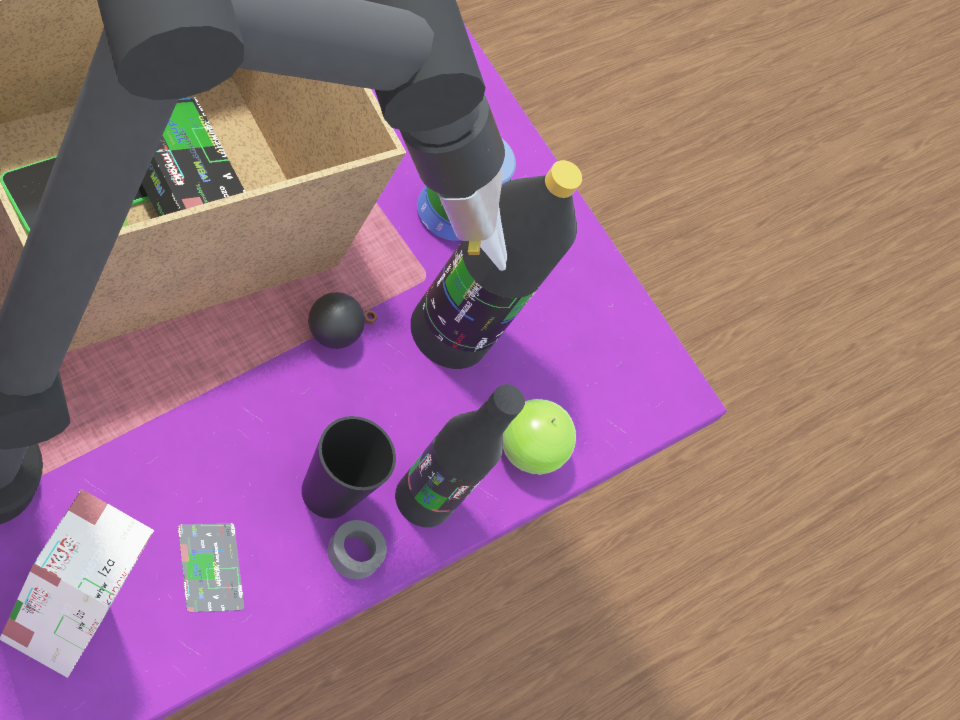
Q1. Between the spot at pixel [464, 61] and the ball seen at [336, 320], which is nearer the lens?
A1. spot at pixel [464, 61]

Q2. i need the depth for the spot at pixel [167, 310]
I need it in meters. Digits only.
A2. 1.86

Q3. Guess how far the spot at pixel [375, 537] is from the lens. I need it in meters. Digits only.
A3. 1.84

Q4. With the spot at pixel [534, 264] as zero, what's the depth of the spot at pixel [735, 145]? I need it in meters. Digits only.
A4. 1.45

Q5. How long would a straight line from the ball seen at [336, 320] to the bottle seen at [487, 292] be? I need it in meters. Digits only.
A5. 0.16

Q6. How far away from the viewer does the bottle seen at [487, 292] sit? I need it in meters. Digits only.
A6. 1.85

